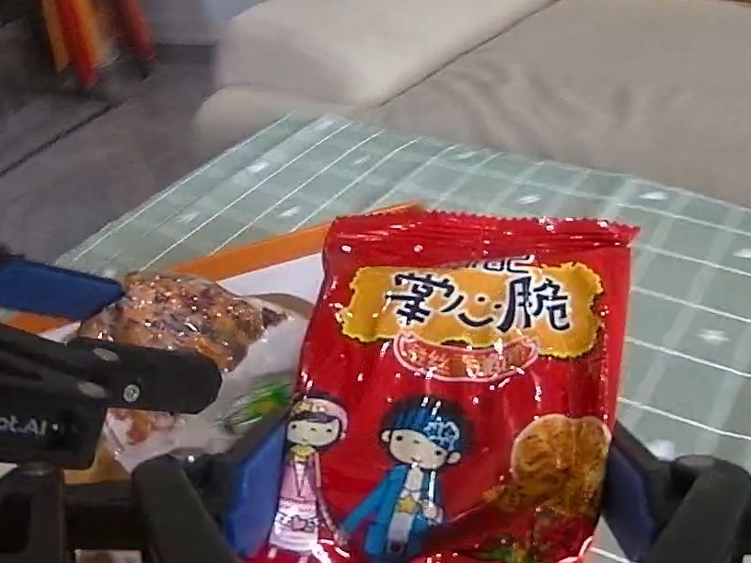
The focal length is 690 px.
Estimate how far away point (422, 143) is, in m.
0.675
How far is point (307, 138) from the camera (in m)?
0.712
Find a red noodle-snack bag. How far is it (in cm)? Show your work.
Location: (463, 396)
Edges: (291, 404), (612, 435)
Apparent span = √((612 - 291)² + (435 - 404)²) = 322 px
Actual span ≈ 6.0 cm
Depth = focal length × actual span / apparent span = 690 × 6.0 / 322 = 12.9 cm
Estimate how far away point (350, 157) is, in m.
0.665
